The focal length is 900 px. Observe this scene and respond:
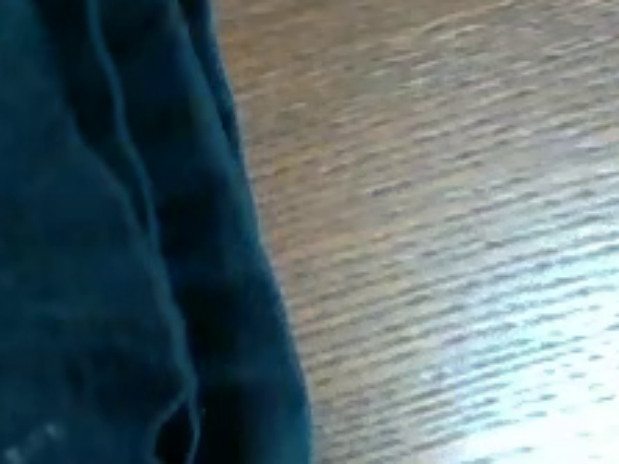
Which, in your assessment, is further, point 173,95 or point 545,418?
point 545,418

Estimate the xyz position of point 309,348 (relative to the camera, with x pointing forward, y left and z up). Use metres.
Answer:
(0.153, 0.000, -0.020)

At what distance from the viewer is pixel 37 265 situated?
14.2cm

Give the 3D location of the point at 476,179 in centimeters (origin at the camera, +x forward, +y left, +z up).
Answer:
(15.0, -2.6, 0.8)

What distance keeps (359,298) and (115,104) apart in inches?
2.01

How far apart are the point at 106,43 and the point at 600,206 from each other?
84 millimetres

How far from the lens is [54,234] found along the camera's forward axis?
5.56 inches

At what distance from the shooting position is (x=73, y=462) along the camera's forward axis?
15.0cm

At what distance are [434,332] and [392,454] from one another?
0.024m

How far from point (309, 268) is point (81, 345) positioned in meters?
0.040

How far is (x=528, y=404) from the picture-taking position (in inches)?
6.37

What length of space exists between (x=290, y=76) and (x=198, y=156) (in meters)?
0.019

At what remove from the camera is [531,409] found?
162 millimetres

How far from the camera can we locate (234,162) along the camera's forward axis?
0.143m

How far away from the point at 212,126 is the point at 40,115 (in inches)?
1.05

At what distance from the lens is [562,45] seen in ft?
0.481

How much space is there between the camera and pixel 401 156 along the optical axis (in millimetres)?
147

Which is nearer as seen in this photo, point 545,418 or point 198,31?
point 198,31

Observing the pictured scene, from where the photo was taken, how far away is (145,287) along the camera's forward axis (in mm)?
145

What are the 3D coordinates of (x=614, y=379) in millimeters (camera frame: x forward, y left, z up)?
(163, -53, -26)
